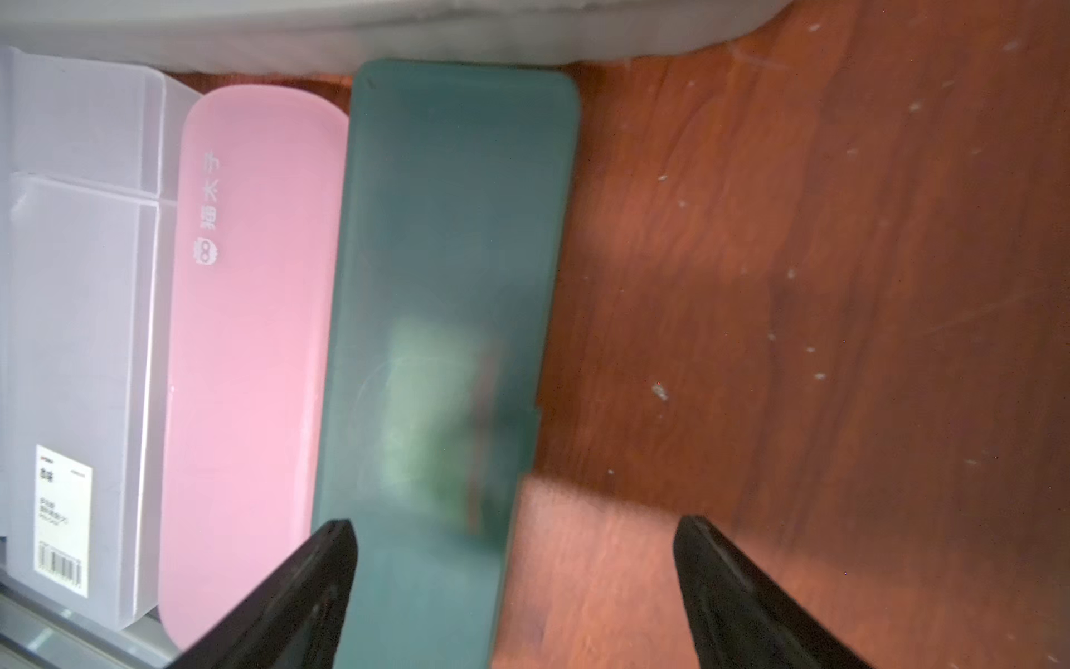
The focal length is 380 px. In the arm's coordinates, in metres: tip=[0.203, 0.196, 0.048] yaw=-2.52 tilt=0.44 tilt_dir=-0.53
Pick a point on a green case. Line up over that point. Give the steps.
Green case: at (451, 261)
Going straight down, the gripper lands at: (544, 473)
Gap right in the picture ≈ -0.026 m
Gap up in the picture ≈ 0.068 m
Picture right, in the arm's axes = (cos(yaw), sin(yaw)) = (cos(-2.52), sin(-2.52)) = (-0.813, -0.582)
Picture up, in the arm's axes = (-sin(yaw), cos(yaw)) = (0.582, -0.813)
Move = gap right · picture right + gap up · picture up = -0.026 · (-0.813, -0.582) + 0.068 · (0.582, -0.813) = (0.061, -0.040) m
Goal = tip + move = (0.203, 0.196) + (0.061, -0.040) = (0.264, 0.156) m
Distance to move = √(0.061² + (-0.040)²) = 0.073 m
Lined up to begin with (within 0.02 m)? 0.073 ≥ 0.02, so no
